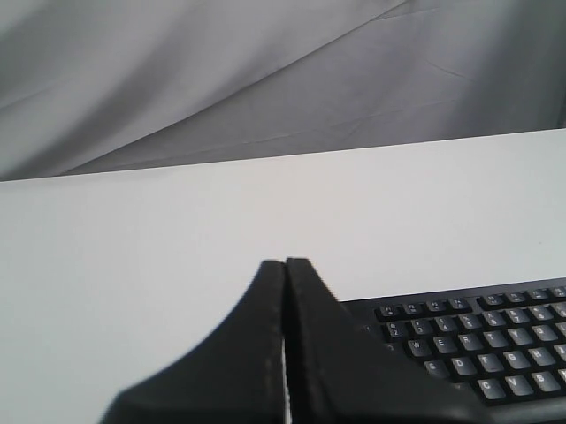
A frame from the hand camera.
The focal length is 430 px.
Query: Could you estimate how far the spot at pixel x=69, y=113 is from the camera? Use millimeters. Roughly is fine.
Result: approx. 864 millimetres
Query: From where this photo was taken, how far away is the spot at pixel x=131, y=186? Use millimeters. Roughly is fine.
Result: approx. 575 millimetres
Query: Check whether the distance from the camera to the spot at pixel x=556, y=122 exceeds 3000 millimetres. Reply YES or NO.
Result: NO
Query: What's the range from the camera to the spot at pixel x=317, y=311? Use millimeters. Roughly is fine.
Result: approx. 89 millimetres
Query: What's the camera depth reading for the spot at pixel x=234, y=108? Use millimeters. Roughly is fine.
Result: approx. 966 millimetres
Query: Which is farther from the spot the photo was taken from, the spot at pixel x=246, y=21 or the spot at pixel x=361, y=343?
Result: the spot at pixel x=246, y=21
Query: Give me the direct distance from the spot at pixel x=317, y=311 to the spot at pixel x=234, y=108. Use millimeters. Roughly is fine.
Result: approx. 909 millimetres
Query: Estimate the distance that separates the spot at pixel x=556, y=122 and the spot at pixel x=69, y=113. Use millimeters. Roughly is fine.
Result: approx. 1125 millimetres
